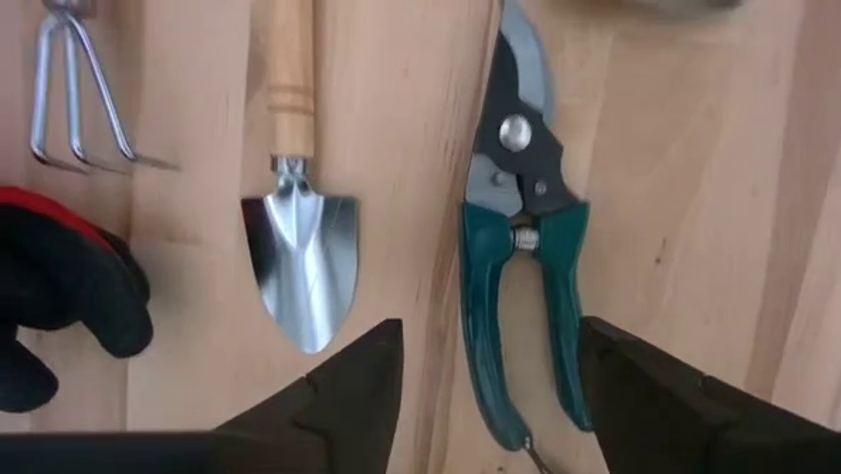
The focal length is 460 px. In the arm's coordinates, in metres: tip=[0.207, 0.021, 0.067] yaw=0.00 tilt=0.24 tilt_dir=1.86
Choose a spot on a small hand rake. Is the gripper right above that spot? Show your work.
Small hand rake: at (73, 91)
Spot straight below the gripper: (489, 286)
Error right in the image: about -0.153 m
Error up in the image: about 0.070 m
Image right, in the arm's axes = (cos(yaw), sin(yaw)) = (cos(0.00), sin(0.00)) = (1.000, 0.000)
Image up, in the arm's axes = (-sin(yaw), cos(yaw)) = (0.000, 1.000)
Move = error right * image right + error up * image up = -0.153 * (1.000, 0.000) + 0.070 * (0.000, 1.000) = (-0.153, 0.070) m
Goal = tip + move = (0.207, 0.021) + (-0.153, 0.070) = (0.054, 0.091) m
Length of the move = sqrt((-0.153)^2 + 0.070^2) = 0.168 m
Lined up (within 0.02 m)? 0.168 >= 0.02, so no
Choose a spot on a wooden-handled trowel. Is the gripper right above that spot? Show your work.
Wooden-handled trowel: at (301, 213)
Spot straight below the gripper: (489, 286)
Error right in the image: about -0.074 m
Error up in the image: about 0.026 m
Image right, in the arm's axes = (cos(yaw), sin(yaw)) = (cos(0.00), sin(0.00)) = (1.000, 0.000)
Image up, in the arm's axes = (-sin(yaw), cos(yaw)) = (0.000, 1.000)
Move = error right * image right + error up * image up = -0.074 * (1.000, 0.000) + 0.026 * (0.000, 1.000) = (-0.074, 0.026) m
Goal = tip + move = (0.207, 0.021) + (-0.074, 0.026) = (0.133, 0.047) m
Length of the move = sqrt((-0.074)^2 + 0.026^2) = 0.078 m
Lined up (within 0.02 m)? 0.078 >= 0.02, so no
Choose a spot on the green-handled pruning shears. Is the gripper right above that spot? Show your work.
Green-handled pruning shears: at (563, 263)
Spot straight below the gripper: (489, 286)
Error right in the image: about 0.028 m
Error up in the image: about 0.008 m
Image right, in the arm's axes = (cos(yaw), sin(yaw)) = (cos(0.00), sin(0.00)) = (1.000, 0.000)
Image up, in the arm's axes = (-sin(yaw), cos(yaw)) = (0.000, 1.000)
Move = error right * image right + error up * image up = 0.028 * (1.000, 0.000) + 0.008 * (0.000, 1.000) = (0.028, 0.008) m
Goal = tip + move = (0.207, 0.021) + (0.028, 0.008) = (0.235, 0.029) m
Length of the move = sqrt(0.028^2 + 0.008^2) = 0.029 m
Lined up (within 0.02 m)? 0.029 >= 0.02, so no
